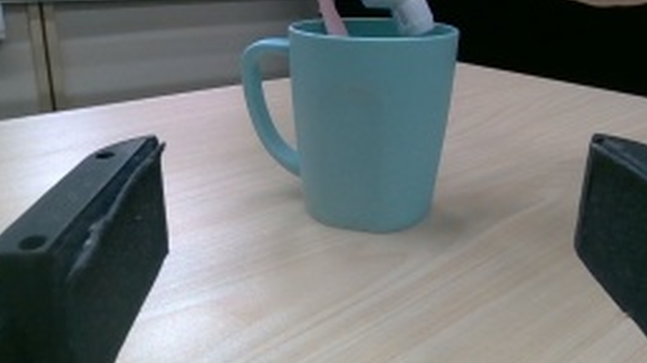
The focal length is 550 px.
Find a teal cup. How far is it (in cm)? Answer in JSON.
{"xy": [373, 74], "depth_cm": 24.9}
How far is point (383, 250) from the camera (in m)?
0.27
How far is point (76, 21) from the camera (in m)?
1.39
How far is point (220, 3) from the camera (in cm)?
163.2
